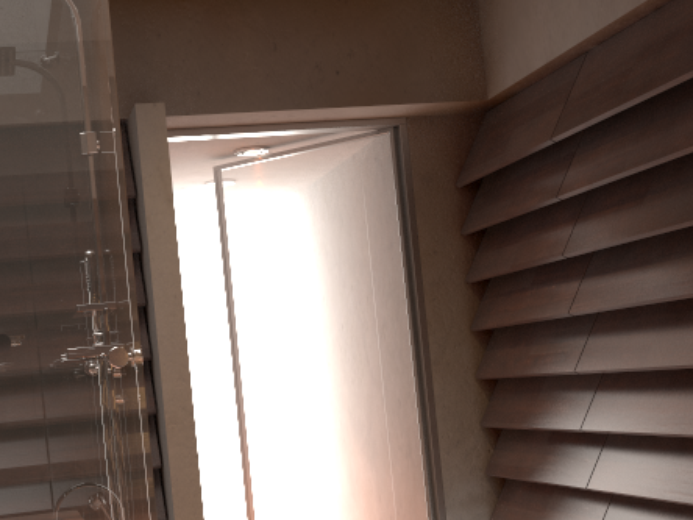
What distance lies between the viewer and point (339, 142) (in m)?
5.64

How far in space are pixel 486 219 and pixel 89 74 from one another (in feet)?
8.19

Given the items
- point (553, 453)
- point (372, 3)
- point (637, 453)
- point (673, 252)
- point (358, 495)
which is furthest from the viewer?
point (358, 495)

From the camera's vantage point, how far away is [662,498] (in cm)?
393

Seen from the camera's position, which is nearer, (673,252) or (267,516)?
(673,252)

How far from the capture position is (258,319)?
588 centimetres

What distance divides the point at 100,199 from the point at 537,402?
2.42m

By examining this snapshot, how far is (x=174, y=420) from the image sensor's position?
4.63 m

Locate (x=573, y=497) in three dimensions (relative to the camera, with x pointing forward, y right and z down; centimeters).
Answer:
(474, 78, 82)

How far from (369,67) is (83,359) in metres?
2.56

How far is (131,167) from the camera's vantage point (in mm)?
4981

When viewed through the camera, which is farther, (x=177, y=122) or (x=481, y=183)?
(x=481, y=183)

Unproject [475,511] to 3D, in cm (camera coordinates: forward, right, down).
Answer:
(538, 50, 98)

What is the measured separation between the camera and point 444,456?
5366mm

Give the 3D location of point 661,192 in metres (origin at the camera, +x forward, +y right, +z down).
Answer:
(3.96, 0.89, -0.19)

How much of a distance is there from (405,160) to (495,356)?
85 centimetres

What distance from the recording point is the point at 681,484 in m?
3.86

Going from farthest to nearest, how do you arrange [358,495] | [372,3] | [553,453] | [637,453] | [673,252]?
[358,495]
[372,3]
[553,453]
[637,453]
[673,252]

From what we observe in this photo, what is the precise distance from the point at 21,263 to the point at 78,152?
0.87 ft

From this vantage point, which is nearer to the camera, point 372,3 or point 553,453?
point 553,453

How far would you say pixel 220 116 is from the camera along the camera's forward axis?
5.08 meters

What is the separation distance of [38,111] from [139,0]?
7.15 feet

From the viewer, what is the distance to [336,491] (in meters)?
5.64
